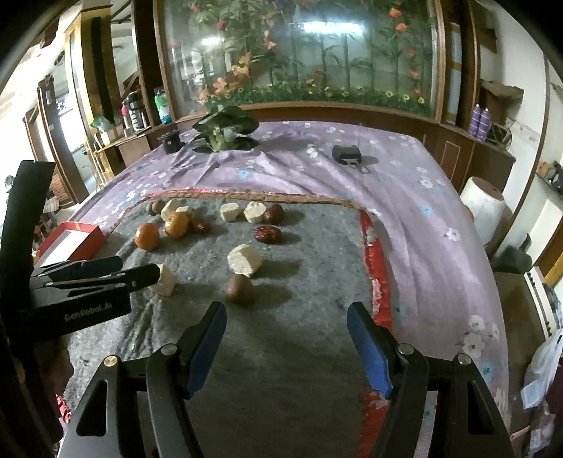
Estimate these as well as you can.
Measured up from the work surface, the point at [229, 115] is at 8.9 cm.
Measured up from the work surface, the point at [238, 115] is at 8.5 cm.
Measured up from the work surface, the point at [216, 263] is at 0.0 cm.
